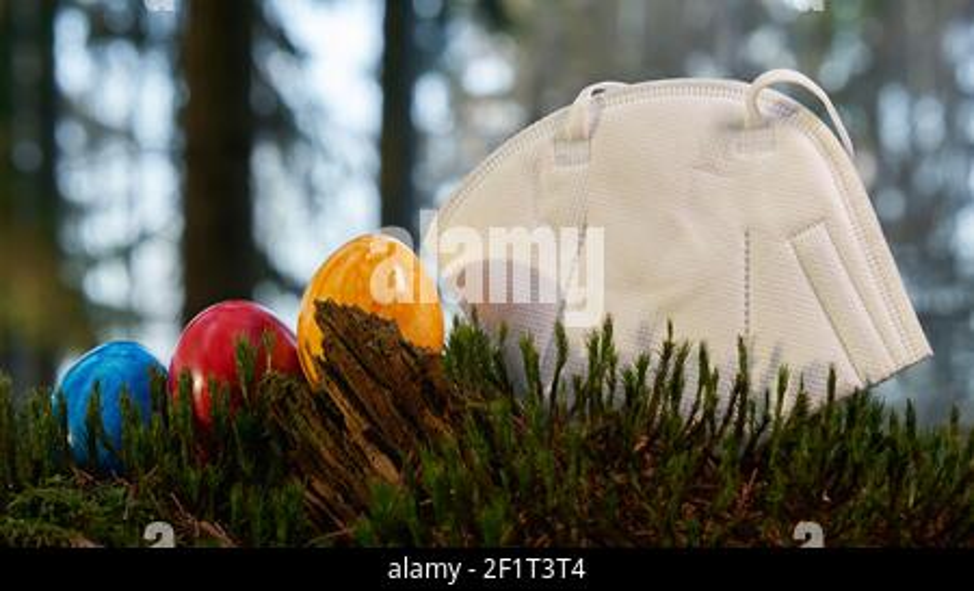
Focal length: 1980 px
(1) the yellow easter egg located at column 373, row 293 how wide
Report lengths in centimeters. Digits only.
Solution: 4.5
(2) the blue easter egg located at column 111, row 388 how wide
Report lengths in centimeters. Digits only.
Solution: 4.6
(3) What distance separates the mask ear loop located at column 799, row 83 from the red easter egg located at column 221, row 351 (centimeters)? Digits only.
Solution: 21.4
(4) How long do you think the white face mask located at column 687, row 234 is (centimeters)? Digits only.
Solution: 14.8
